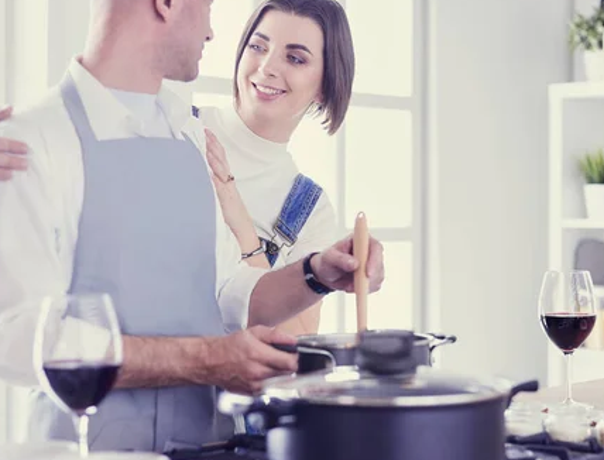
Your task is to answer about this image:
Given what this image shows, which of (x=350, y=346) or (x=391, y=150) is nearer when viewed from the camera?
(x=350, y=346)

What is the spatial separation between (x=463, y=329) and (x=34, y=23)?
2233 millimetres

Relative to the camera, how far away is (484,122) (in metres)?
4.98

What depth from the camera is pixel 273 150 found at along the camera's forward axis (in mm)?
3062

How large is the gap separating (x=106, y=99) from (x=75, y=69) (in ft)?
0.29

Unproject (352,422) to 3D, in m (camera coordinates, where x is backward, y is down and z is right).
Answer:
(-1.31, 0.20, 0.05)

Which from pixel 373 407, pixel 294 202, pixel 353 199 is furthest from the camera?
pixel 353 199

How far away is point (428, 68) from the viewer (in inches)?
191

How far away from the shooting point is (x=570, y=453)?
5.51ft

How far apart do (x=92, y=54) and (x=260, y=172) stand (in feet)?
2.82

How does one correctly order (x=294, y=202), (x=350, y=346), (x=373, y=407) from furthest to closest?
(x=294, y=202), (x=350, y=346), (x=373, y=407)

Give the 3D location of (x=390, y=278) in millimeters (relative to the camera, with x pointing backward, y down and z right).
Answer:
(-4765, 184, 332)

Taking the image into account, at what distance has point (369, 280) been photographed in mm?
2065

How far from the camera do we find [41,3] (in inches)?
134

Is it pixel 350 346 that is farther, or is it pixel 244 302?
pixel 244 302

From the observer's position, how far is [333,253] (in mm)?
2204

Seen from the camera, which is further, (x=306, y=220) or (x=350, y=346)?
(x=306, y=220)

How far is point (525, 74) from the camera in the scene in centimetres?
519

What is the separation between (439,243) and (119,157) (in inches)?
112

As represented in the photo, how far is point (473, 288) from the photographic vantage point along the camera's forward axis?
4.95 metres

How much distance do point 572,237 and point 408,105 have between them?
0.89 meters

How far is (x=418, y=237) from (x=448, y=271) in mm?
172

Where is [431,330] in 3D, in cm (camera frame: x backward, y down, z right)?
(-477, 38, 49)
